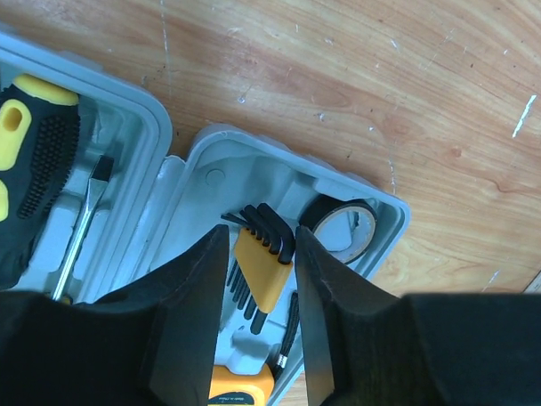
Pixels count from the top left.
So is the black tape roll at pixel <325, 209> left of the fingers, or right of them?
I'd say right.
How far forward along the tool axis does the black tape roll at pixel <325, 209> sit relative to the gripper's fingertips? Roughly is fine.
About 22 mm along the axis.
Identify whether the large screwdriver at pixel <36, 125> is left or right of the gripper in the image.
Hmm, left.
